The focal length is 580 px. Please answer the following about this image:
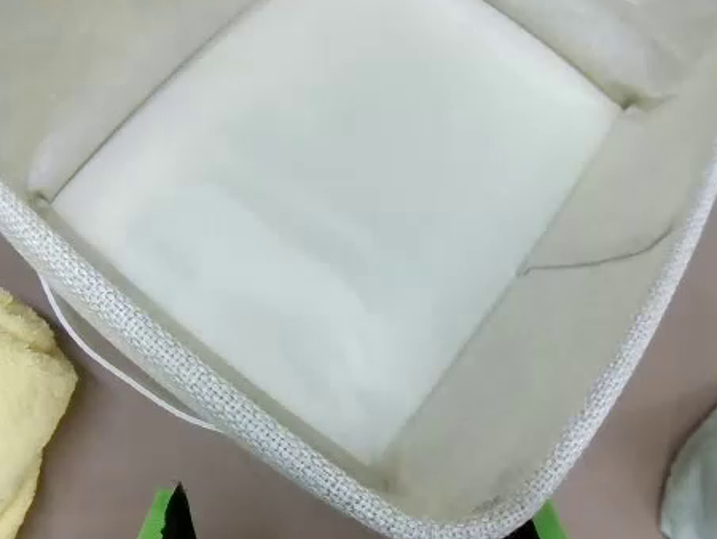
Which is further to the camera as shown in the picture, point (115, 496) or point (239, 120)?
point (239, 120)

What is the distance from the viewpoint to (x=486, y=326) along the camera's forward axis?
263 mm

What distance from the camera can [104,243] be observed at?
0.251m

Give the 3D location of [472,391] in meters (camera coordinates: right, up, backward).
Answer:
(0.045, -0.048, -0.221)

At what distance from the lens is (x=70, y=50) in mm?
198

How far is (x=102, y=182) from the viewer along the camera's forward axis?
0.258m

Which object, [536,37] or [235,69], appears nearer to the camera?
[235,69]

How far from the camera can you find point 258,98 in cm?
28.2

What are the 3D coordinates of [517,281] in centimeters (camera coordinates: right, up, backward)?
(7.6, -0.5, -27.2)

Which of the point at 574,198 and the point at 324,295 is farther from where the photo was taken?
the point at 574,198

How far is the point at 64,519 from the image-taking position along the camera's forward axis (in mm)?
215

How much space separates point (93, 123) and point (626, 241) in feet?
0.754

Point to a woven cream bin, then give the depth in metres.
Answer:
(244, 410), 0.115 metres

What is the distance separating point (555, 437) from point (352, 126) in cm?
20.2

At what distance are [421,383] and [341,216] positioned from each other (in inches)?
3.37

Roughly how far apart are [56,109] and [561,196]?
9.72 inches

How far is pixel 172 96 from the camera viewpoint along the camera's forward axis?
0.275 metres

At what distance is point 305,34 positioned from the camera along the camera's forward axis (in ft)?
0.973
